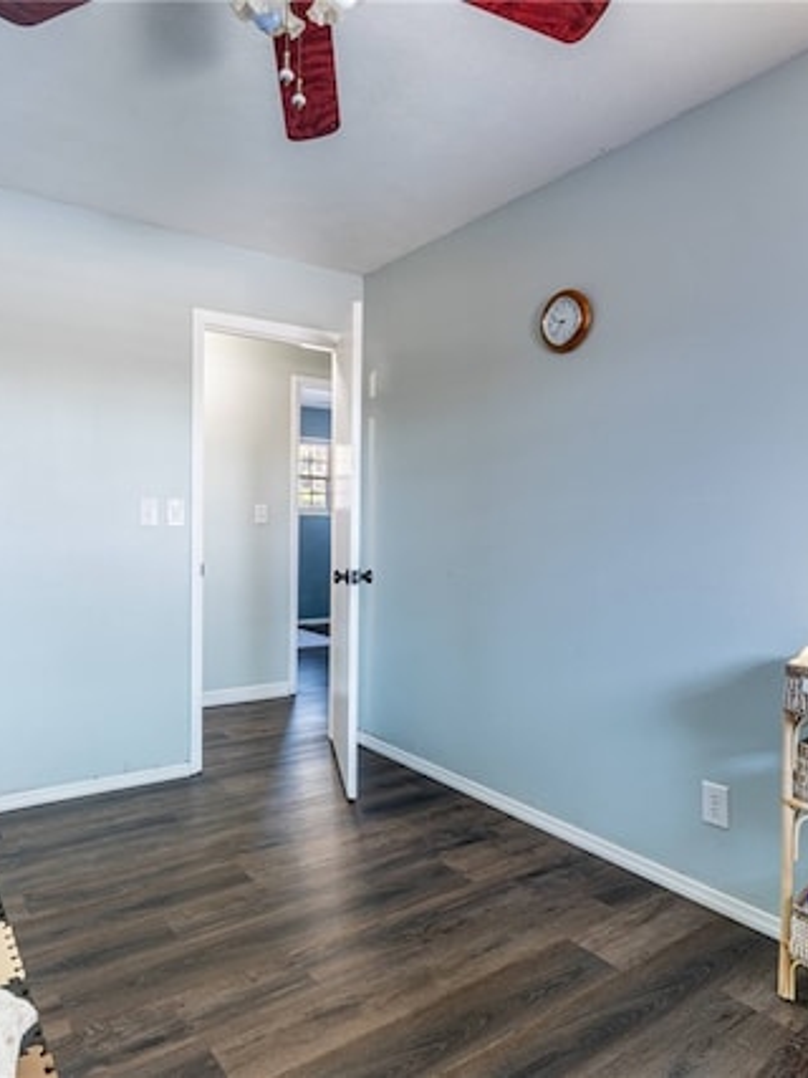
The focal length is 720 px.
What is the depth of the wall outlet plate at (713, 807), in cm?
225.8
